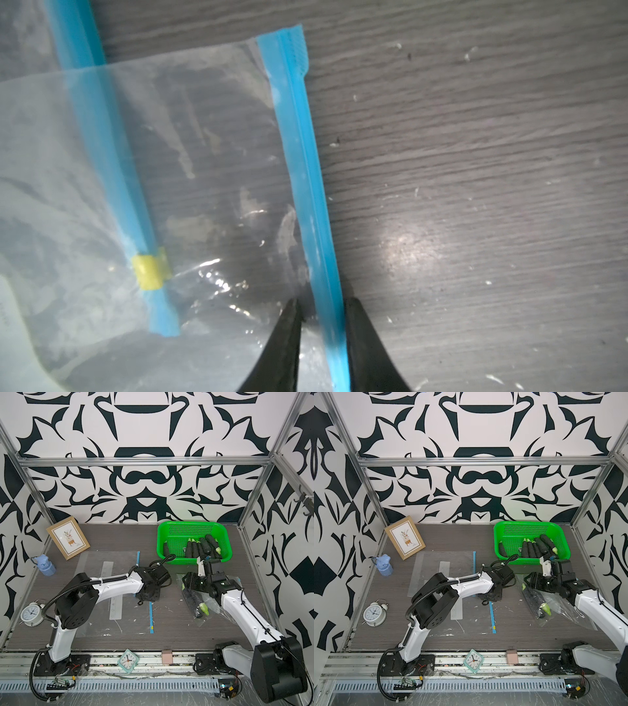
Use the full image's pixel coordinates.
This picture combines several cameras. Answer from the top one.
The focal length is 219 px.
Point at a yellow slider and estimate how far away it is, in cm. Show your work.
Pixel: (151, 268)
Opposite edges: (147, 254), (158, 289)
Apparent span = sqrt((158 - 147)^2 + (289 - 254)^2) = 37 px
Real span ≈ 1.4 cm
Distance = focal length * real span / apparent span = 219 * 1.4 / 37 = 8.3 cm
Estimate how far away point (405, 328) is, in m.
0.094
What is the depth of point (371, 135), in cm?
7.6
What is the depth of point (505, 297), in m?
0.091
